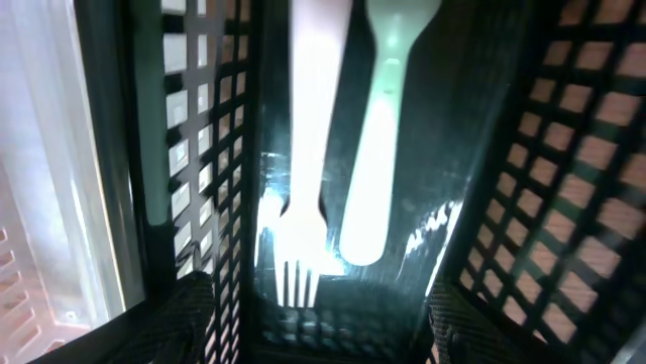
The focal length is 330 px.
(1) Could you say whether the white utensil at (310, 232) or the white spoon at (400, 18) is closer to the end effector tips? Reply in plain English.
Solution: It's the white utensil that's closer.
